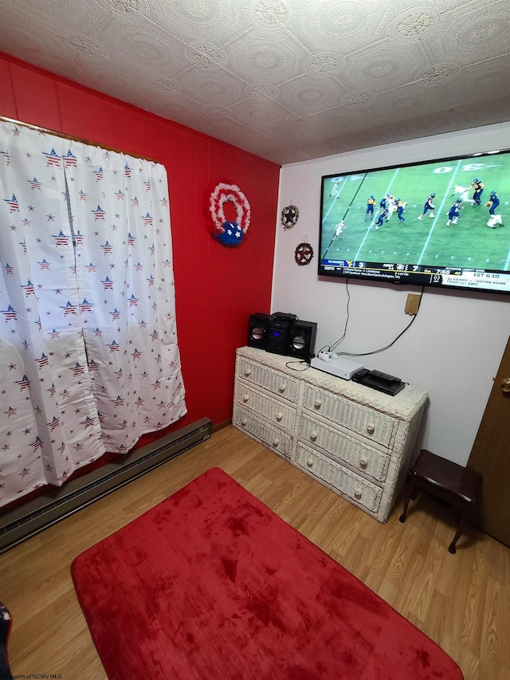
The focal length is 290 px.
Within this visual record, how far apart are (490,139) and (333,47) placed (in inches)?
44.8

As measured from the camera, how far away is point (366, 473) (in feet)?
6.15

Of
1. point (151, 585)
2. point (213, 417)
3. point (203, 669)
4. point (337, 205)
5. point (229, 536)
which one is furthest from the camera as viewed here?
point (213, 417)

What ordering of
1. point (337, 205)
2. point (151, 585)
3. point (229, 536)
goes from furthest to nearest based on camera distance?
point (337, 205) → point (229, 536) → point (151, 585)

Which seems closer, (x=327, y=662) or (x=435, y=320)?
(x=327, y=662)

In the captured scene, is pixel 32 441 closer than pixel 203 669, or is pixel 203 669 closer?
pixel 203 669

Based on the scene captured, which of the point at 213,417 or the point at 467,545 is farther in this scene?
the point at 213,417

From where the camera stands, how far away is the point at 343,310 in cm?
234

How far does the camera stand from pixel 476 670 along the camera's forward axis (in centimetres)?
120

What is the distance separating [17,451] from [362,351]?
2.27 meters

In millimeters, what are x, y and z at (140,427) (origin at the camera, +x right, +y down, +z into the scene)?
(-811, 621, 2061)

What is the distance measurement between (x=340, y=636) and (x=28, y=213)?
237 cm

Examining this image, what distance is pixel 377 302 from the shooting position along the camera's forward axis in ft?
7.05

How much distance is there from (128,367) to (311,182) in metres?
1.99

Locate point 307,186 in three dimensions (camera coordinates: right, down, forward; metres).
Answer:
(0.43, -1.26, 2.40)

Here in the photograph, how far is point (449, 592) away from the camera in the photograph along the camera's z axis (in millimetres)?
1474

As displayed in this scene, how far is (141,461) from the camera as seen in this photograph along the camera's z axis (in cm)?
206

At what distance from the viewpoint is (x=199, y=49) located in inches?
45.3

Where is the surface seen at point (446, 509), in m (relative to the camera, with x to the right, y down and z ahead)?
(1.30, 1.14, 1.97)

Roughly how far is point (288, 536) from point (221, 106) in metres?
2.46

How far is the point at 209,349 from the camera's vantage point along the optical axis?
7.96ft

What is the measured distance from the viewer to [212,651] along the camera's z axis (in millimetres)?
1211

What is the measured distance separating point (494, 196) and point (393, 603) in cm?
214
